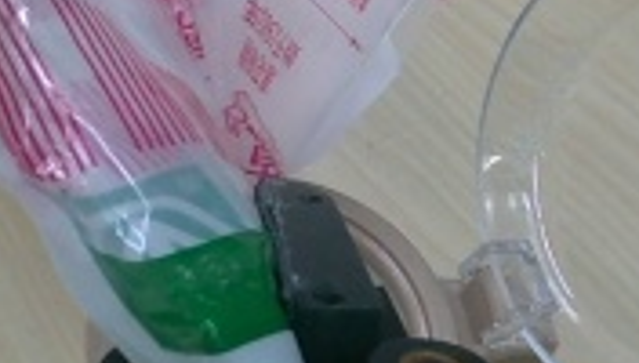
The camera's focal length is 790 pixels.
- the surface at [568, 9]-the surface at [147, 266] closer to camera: The surface at [147, 266].
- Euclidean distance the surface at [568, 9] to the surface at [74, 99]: 4.3 in.
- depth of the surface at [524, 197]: 6.9 in.
